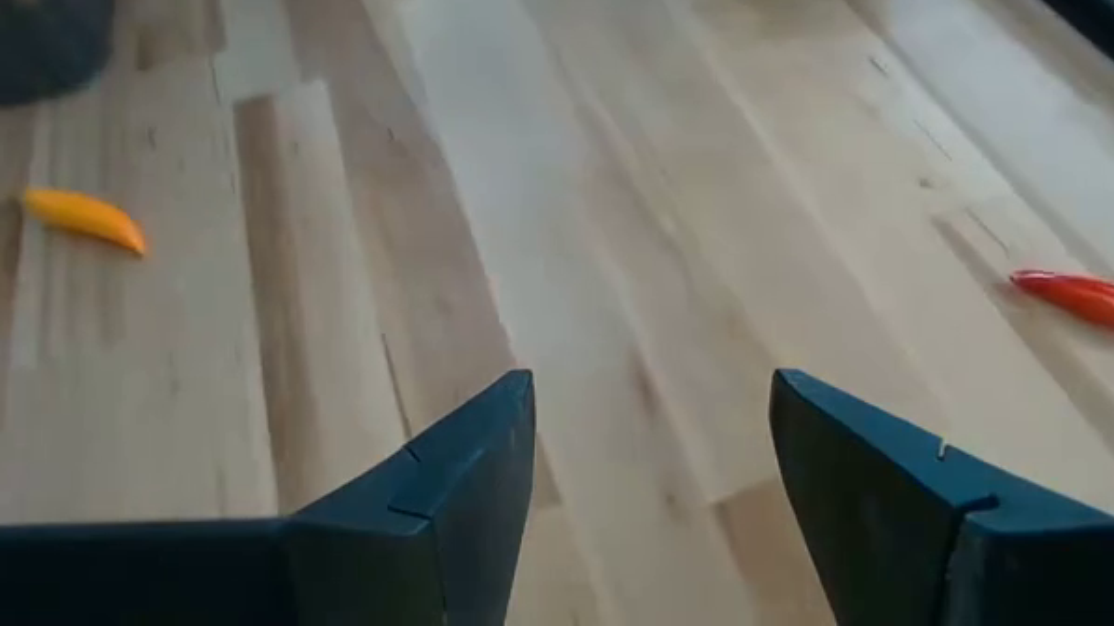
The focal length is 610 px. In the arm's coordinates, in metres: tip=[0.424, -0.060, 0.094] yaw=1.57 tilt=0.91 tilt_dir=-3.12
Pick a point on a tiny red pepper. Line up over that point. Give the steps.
Tiny red pepper: pixel (1111, 306)
Going straight down, the gripper lands at: (648, 511)
Gap right in the picture ≈ 0.170 m
Gap up in the picture ≈ 0.070 m
Picture right, in the arm's axes = (cos(yaw), sin(yaw)) = (cos(1.57), sin(1.57)) = (0.001, 1.000)
Picture up, in the arm's axes = (-sin(yaw), cos(yaw)) = (-1.000, 0.001)
Move = gap right × picture right + gap up × picture up = 0.170 × (0.001, 1.000) + 0.070 × (-1.000, 0.001) = (-0.070, 0.170) m
Goal = tip + move = (0.424, -0.060) + (-0.070, 0.170) = (0.354, 0.110) m
Distance to move = √((-0.070)² + 0.170²) = 0.184 m
Already lined up (within 0.02 m)? 0.184 ≥ 0.02, so no
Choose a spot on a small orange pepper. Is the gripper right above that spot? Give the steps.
Small orange pepper: pixel (67, 209)
Going straight down, the gripper lands at: (648, 511)
Gap right in the picture ≈ -0.231 m
Gap up in the picture ≈ 0.112 m
Picture right, in the arm's axes = (cos(yaw), sin(yaw)) = (cos(1.57), sin(1.57)) = (0.001, 1.000)
Picture up, in the arm's axes = (-sin(yaw), cos(yaw)) = (-1.000, 0.001)
Move = gap right × picture right + gap up × picture up = -0.231 × (0.001, 1.000) + 0.112 × (-1.000, 0.001) = (-0.112, -0.231) m
Goal = tip + move = (0.424, -0.060) + (-0.112, -0.231) = (0.312, -0.291) m
Distance to move = √((-0.112)² + (-0.231)²) = 0.257 m
Lined up (within 0.02 m)? 0.257 ≥ 0.02, so no
